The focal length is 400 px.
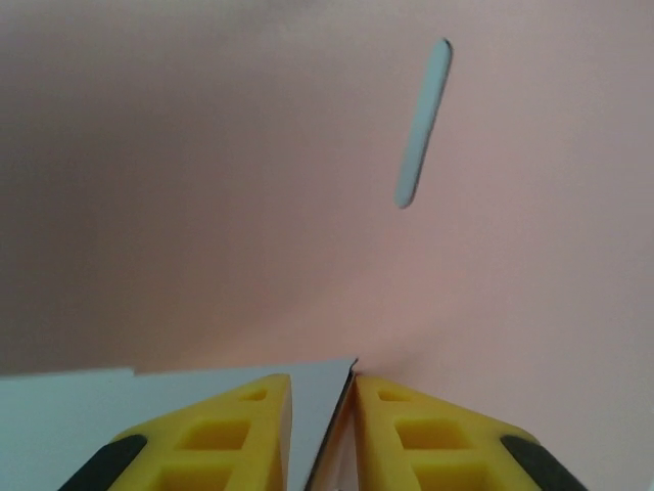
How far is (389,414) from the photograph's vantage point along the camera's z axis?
0.071m

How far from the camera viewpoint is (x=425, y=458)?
0.193ft

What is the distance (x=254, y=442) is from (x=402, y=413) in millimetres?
26

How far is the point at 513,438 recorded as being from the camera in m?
0.064

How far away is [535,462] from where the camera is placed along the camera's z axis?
2.26 inches

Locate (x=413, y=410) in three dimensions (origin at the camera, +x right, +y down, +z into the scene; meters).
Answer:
(0.016, 0.030, 0.073)

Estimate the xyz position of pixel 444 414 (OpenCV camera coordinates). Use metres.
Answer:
(0.022, 0.030, 0.072)

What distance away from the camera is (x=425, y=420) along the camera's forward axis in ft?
0.233

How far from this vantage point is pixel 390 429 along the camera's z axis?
0.067m

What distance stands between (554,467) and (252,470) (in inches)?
1.69

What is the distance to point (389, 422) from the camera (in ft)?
0.225

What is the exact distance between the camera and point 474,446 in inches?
2.45

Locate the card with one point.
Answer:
(215, 383)
